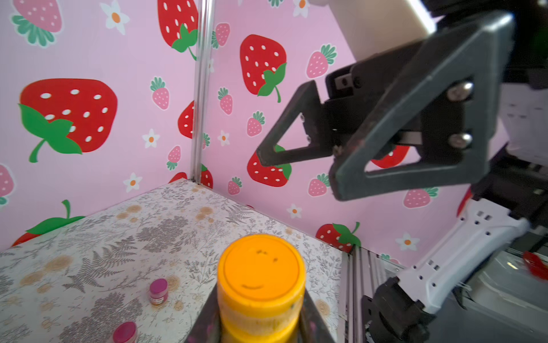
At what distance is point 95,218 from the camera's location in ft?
1.761

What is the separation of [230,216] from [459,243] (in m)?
0.568

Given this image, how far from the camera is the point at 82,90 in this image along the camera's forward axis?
1.460ft

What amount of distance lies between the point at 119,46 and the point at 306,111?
573mm

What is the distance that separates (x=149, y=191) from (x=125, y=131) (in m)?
0.222

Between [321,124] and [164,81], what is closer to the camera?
[321,124]

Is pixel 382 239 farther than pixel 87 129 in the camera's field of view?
Yes

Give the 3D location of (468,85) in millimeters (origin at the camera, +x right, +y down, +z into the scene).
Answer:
(80, -34, 76)

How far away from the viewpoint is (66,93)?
0.423 metres

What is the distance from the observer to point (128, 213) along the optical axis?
0.581 meters

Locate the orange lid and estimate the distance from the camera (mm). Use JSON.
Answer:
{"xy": [261, 275], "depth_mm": 66}

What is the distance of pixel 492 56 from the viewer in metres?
0.073

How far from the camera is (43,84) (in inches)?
15.32

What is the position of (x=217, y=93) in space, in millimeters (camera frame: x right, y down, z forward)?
(-190, -294, 720)

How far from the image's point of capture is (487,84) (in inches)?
2.96

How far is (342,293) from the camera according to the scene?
1.635ft

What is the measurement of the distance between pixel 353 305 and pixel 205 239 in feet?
1.400

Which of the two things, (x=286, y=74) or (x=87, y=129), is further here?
(x=286, y=74)
